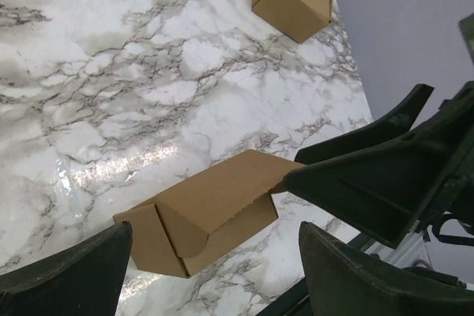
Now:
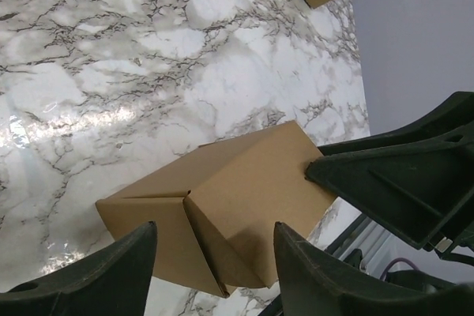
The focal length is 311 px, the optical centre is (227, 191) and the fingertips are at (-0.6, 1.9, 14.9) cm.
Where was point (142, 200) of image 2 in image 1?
[138, 208]
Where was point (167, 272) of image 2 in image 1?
[151, 265]
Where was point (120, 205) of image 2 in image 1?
[127, 212]
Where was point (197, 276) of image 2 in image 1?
[170, 265]
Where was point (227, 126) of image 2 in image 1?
[221, 150]
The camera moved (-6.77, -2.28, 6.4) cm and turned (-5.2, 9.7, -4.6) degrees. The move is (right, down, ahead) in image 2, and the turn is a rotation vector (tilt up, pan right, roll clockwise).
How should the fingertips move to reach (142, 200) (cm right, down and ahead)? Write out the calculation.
Match in image 1: (138, 208)
Lens distortion: small
With the camera's turn undone = (138, 208) rotated by (5.2, -9.7, 4.6) degrees = (78, 170)
Parallax in x = 78 - 142 = -64 px
Pixels from centre = 78 - 227 = -149 px
Depth = (focal length × move right - pixels from centre × move ahead) / parallax = (311 × (-6.77) - (-149) × 6.4) / (-64) = (-2105.47 - (-953.6)) / (-64) = -1151.87 / (-64) = 18.0 cm
Right of the camera = (x - centre x) × depth / focal length = (142 - 227) × 18.0 / 311 = -4.9 cm
Down from the camera = (y - centre y) × depth / focal length = (200 - 191) × 18.0 / 311 = 0.5 cm
Offset = (right, down, depth) - fingertips = (-4.9, 0.5, 18.0) - (-0.6, 1.9, 14.9) = (-4.3, -1.4, 3.1) cm
If I closed now, would that point be between the fingertips? no
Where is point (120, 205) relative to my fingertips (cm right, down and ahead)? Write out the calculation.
Match in image 1: (127, 212)
Lens distortion: small
With the camera's turn undone = (127, 212) rotated by (5.2, -9.7, 4.6) degrees = (65, 173)
Parallax in x = 65 - 120 = -55 px
Pixels from centre = 65 - 227 = -162 px
Depth = (focal length × move right - pixels from centre × move ahead) / parallax = (311 × (-6.77) - (-162) × 6.4) / (-55) = (-2105.47 - (-1036.8)) / (-55) = -1068.67 / (-55) = 19.4 cm
Right of the camera = (x - centre x) × depth / focal length = (120 - 227) × 19.4 / 311 = -6.7 cm
Down from the camera = (y - centre y) × depth / focal length = (205 - 191) × 19.4 / 311 = 0.9 cm
Offset = (right, down, depth) - fingertips = (-6.7, 0.9, 19.4) - (-0.6, 1.9, 14.9) = (-6.1, -1.0, 4.5) cm
If I closed now, would that point be between the fingertips? no
